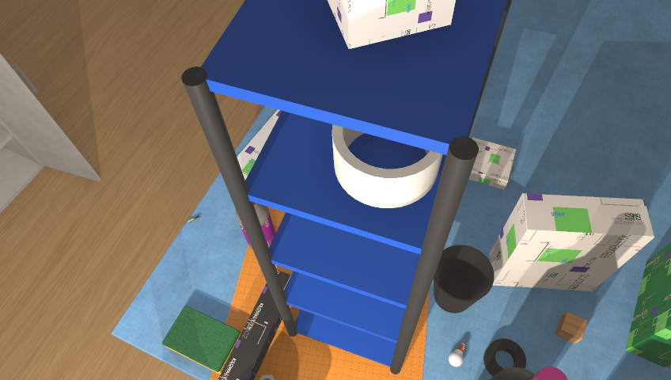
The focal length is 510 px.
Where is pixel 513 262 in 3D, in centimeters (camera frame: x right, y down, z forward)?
(26.8, 10.9, 77.4)

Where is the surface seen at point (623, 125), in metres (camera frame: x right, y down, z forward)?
(0.569, -0.128, 1.019)

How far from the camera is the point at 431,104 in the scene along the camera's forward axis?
1.008 ft

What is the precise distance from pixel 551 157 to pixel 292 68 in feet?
2.605

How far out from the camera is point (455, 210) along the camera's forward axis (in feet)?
1.118

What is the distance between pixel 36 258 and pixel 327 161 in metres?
1.808

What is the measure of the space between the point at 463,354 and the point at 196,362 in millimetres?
413

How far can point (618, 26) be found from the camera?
115.9cm

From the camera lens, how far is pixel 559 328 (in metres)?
0.799

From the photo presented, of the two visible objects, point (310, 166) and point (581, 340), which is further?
point (581, 340)

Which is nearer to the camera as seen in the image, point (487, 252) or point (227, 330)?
point (227, 330)

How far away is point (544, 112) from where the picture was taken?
3.417ft

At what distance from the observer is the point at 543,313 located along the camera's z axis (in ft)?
2.734

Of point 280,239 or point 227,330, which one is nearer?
point 280,239

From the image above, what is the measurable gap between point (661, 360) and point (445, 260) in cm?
34.8

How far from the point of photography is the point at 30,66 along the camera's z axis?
7.815 ft

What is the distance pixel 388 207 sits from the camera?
436mm
